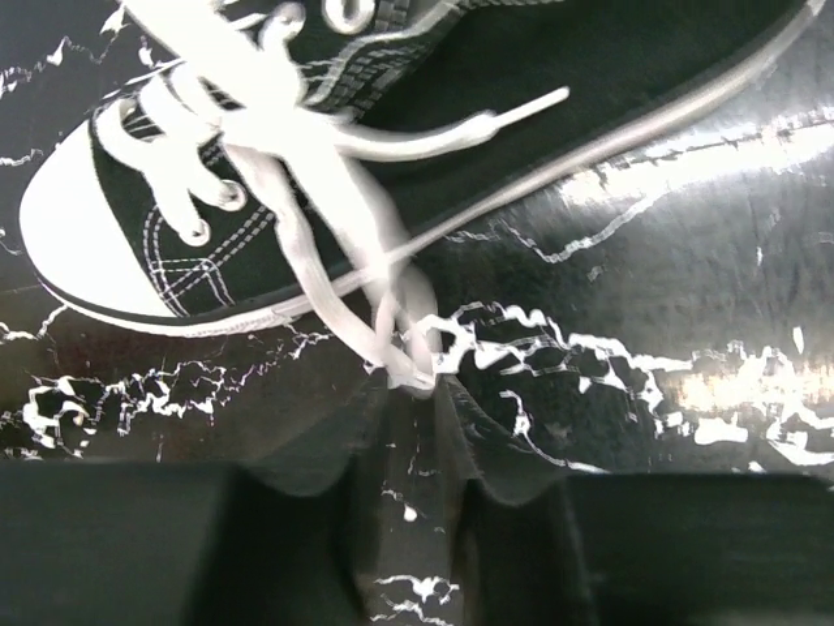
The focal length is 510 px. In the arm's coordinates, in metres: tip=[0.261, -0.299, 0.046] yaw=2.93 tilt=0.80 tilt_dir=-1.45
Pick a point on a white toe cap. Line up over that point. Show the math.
White toe cap: pixel (76, 244)
Where the gripper would land: (443, 361)
Error right in the image: about -0.115 m
Error up in the image: about 0.039 m
Image right, in the arm's axes = (cos(yaw), sin(yaw)) = (cos(2.93), sin(2.93)) = (-0.978, 0.210)
Image up, in the arm's axes = (-sin(yaw), cos(yaw)) = (-0.210, -0.978)
Move = error right * image right + error up * image up = -0.115 * (-0.978, 0.210) + 0.039 * (-0.210, -0.978) = (0.104, -0.062) m
New position = tip + move = (0.261, -0.299) + (0.104, -0.062) = (0.365, -0.361) m
Distance to move = sqrt(0.104^2 + (-0.062)^2) = 0.121 m
Lined up to begin with (within 0.02 m)? 0.121 >= 0.02, so no
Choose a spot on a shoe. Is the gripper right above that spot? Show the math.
Shoe: pixel (587, 78)
Where the gripper would land: (443, 361)
Error right in the image: about 0.044 m
Error up in the image: about 0.080 m
Image right, in the arm's axes = (cos(yaw), sin(yaw)) = (cos(2.93), sin(2.93)) = (-0.978, 0.210)
Image up, in the arm's axes = (-sin(yaw), cos(yaw)) = (-0.210, -0.978)
Move = error right * image right + error up * image up = 0.044 * (-0.978, 0.210) + 0.080 * (-0.210, -0.978) = (-0.060, -0.069) m
New position = tip + move = (0.261, -0.299) + (-0.060, -0.069) = (0.201, -0.368) m
Distance to move = sqrt((-0.060)^2 + (-0.069)^2) = 0.091 m
Lined up (within 0.02 m)? 0.091 >= 0.02, so no
